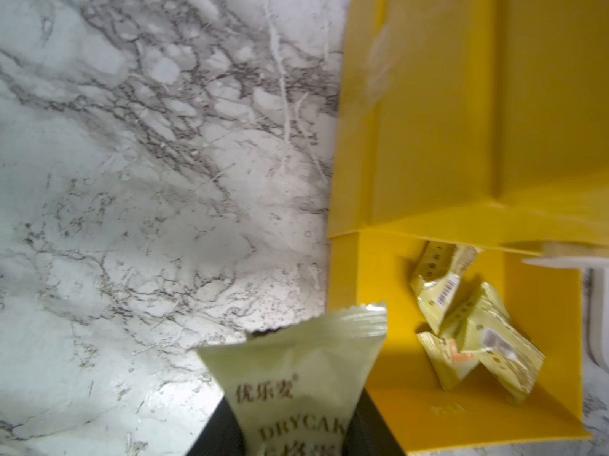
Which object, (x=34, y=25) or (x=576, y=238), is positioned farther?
(x=34, y=25)

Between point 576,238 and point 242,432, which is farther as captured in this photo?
point 576,238

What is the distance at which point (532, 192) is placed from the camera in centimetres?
6.9

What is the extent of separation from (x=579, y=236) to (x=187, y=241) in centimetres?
21.8

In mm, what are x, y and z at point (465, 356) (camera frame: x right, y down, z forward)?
(137, 104, 225)

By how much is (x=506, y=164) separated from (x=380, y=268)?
6.22 inches

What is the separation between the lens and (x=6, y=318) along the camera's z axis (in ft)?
0.52

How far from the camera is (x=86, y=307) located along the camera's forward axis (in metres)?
0.17

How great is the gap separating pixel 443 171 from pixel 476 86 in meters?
0.03

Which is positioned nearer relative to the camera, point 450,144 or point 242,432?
point 242,432

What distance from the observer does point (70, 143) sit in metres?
0.18

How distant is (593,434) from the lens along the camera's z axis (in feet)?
0.92

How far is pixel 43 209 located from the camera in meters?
0.17

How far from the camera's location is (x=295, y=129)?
0.732 ft

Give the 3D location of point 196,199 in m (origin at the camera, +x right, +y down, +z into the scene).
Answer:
(-0.085, -0.021, 0.196)

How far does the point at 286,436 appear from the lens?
2.39 inches

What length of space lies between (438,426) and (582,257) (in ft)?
0.44
